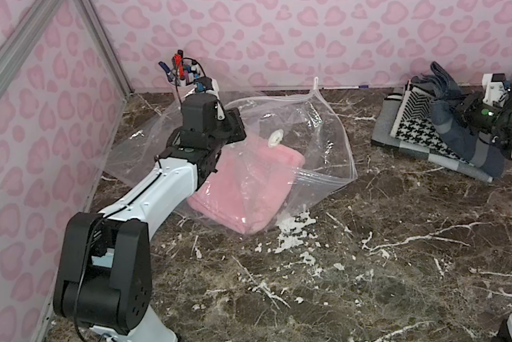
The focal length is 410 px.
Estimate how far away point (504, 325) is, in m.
0.681
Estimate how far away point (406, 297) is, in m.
0.848
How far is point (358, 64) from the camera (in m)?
1.219
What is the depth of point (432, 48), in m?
1.169
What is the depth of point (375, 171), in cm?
104.8
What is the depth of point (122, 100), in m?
1.255
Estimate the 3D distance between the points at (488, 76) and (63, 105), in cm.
100.9
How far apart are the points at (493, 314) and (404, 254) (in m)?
0.204
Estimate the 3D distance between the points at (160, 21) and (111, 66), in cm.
21.1
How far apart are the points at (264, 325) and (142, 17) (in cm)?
81.9
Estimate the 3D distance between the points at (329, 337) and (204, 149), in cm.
44.8
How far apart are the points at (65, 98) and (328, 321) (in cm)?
79.3
